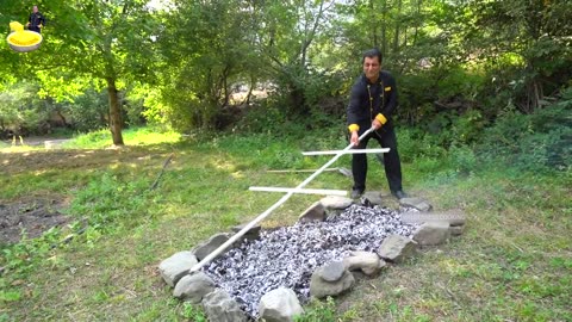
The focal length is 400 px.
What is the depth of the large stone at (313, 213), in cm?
405.9
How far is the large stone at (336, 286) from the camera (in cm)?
267.4
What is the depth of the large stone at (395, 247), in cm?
310.4
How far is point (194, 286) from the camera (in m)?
2.799
